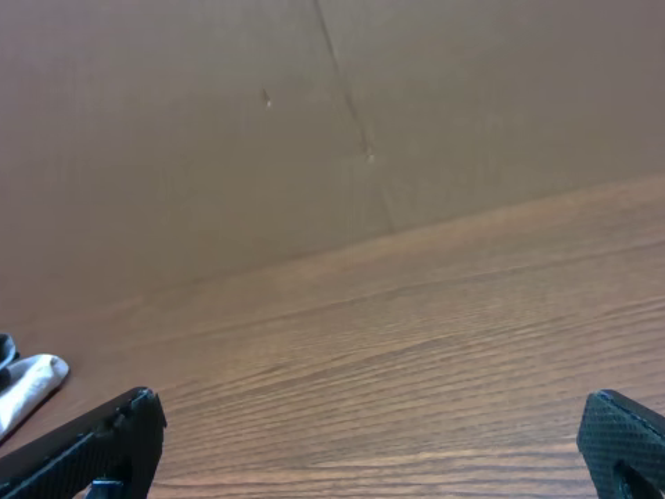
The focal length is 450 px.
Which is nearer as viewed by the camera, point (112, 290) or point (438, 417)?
point (438, 417)

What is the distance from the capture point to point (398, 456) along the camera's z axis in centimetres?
30.6

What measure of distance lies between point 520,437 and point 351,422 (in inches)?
5.05

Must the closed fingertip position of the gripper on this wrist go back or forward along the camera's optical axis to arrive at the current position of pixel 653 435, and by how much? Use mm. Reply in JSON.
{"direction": "back", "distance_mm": 27}

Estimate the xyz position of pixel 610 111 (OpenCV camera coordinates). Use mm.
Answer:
(334, -166, 509)

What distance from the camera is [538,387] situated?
31.0 centimetres

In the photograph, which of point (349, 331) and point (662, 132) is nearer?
point (349, 331)

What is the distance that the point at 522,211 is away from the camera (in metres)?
0.56

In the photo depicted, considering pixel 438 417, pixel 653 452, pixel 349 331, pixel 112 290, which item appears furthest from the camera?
pixel 112 290

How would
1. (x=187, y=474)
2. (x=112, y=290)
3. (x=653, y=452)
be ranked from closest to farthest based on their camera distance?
1. (x=653, y=452)
2. (x=187, y=474)
3. (x=112, y=290)

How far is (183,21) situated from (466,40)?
1.114ft

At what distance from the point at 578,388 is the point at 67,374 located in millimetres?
597

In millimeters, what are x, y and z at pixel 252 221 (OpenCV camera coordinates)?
(-115, -42, 677)

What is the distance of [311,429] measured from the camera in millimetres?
362

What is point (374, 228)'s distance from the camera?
2.114 feet

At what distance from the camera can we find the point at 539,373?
32.1cm

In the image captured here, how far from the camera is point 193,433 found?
41.3cm

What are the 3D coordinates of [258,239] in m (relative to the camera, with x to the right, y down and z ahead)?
(-0.109, -0.016, 0.690)

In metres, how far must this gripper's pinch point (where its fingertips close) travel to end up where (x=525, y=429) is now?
0.24

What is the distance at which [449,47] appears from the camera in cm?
51.3

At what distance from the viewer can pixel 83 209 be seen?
0.72 meters

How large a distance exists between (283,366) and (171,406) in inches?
4.70

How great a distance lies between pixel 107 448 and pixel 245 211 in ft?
1.98

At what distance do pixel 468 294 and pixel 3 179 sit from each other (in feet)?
2.33

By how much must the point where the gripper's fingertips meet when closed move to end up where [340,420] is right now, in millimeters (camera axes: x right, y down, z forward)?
(-1, 101, 263)

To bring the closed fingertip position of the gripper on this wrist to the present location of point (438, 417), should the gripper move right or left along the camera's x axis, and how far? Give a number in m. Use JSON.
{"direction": "right", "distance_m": 0.069}

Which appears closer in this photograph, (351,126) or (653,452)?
(653,452)
